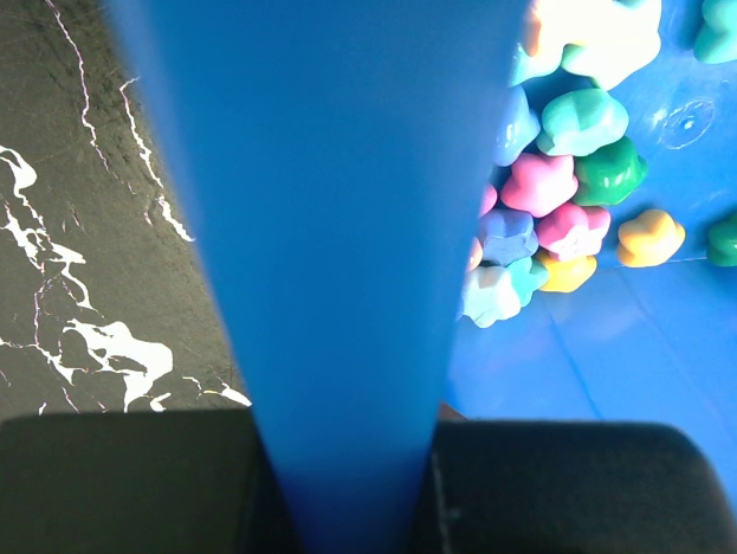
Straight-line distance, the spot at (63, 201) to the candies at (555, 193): 15.9 cm.
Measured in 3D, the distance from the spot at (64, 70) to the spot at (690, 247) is 24.2 cm.
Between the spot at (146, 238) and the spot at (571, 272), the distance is 15.9 cm.
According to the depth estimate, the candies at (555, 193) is 15.6 cm from the camera.
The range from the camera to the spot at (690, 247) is 20.2 cm.
